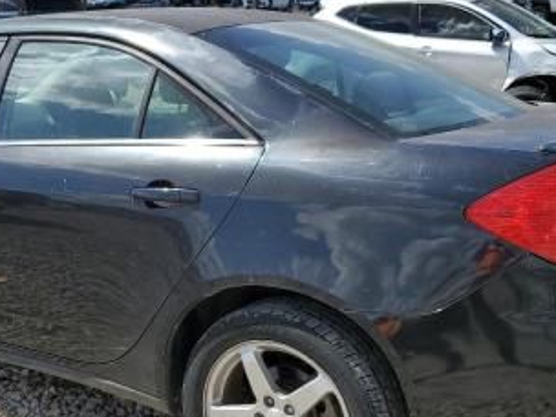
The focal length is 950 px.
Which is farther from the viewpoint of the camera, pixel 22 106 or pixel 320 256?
pixel 22 106

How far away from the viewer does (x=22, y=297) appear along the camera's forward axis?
11.1 feet

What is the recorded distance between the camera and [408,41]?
1145 cm

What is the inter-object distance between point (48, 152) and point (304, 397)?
126 centimetres

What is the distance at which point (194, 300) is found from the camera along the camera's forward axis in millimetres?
2971

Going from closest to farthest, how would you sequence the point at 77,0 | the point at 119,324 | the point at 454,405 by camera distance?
1. the point at 454,405
2. the point at 119,324
3. the point at 77,0

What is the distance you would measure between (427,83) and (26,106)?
146cm

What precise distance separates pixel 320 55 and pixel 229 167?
68 centimetres

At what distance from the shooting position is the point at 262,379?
290 cm

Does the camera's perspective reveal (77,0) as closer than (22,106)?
No

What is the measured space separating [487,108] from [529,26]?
8.54 metres

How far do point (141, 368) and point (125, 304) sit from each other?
0.74 feet

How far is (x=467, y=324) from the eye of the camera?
2.61m

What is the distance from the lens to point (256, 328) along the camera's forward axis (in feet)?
9.32

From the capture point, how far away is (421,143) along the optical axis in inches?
111

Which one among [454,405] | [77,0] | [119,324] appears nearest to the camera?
[454,405]

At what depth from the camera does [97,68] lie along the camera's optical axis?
11.0 ft

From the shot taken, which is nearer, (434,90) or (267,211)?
(267,211)

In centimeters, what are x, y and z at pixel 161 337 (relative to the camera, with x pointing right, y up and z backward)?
(-38, -42, -308)

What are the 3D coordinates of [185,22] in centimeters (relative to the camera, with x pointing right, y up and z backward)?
(-33, 65, -338)

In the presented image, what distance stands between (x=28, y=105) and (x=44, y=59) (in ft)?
0.59

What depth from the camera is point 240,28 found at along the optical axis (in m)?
3.44

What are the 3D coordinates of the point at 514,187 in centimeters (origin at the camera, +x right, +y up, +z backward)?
(63, 5, -262)
